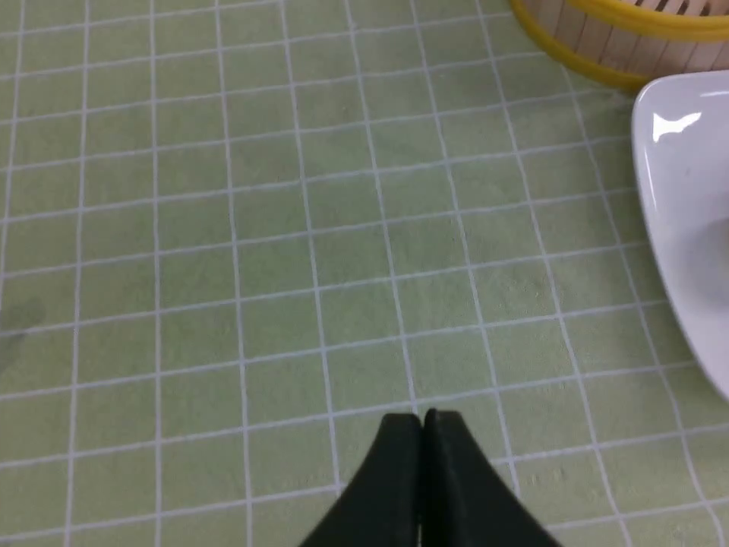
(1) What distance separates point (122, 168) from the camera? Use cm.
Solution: 47.7
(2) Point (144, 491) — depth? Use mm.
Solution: 386
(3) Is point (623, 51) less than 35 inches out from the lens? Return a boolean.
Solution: True
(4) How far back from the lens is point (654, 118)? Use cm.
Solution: 45.8
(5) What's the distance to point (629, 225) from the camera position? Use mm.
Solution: 441
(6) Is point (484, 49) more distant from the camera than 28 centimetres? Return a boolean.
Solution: True
